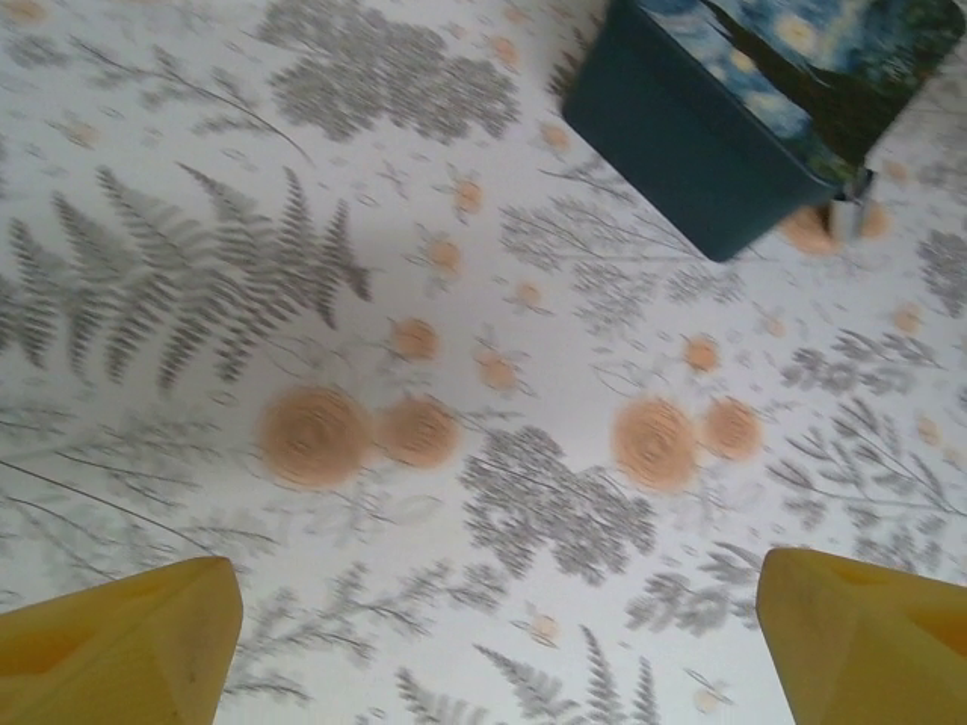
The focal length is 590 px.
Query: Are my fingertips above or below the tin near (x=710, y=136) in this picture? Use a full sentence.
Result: In the picture, the fingertips are below the tin near (x=710, y=136).
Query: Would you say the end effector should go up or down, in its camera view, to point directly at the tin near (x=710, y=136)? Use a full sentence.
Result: For pointing at the tin near (x=710, y=136), the required shift in the wrist image is up.
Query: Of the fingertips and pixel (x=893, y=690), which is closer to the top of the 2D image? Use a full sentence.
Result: The fingertips are closer to the top edge than pixel (x=893, y=690).
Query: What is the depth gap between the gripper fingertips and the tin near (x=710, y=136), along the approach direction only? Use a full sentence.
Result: Measured along the approach axis, the fingertips are short of the tin near (x=710, y=136) by 20.6cm.
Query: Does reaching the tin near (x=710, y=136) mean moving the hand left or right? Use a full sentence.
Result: To line up with the tin near (x=710, y=136), the gripper must shift right.
